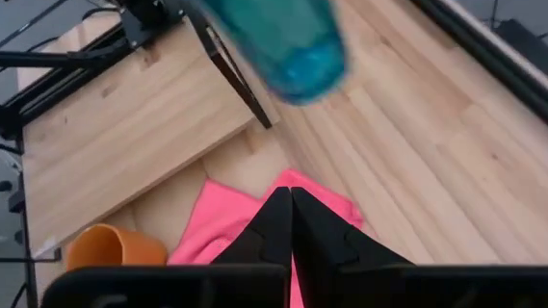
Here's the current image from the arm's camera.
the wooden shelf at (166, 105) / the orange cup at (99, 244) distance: 21.6 cm
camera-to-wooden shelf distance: 48.0 cm
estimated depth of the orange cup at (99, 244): 39.8 cm
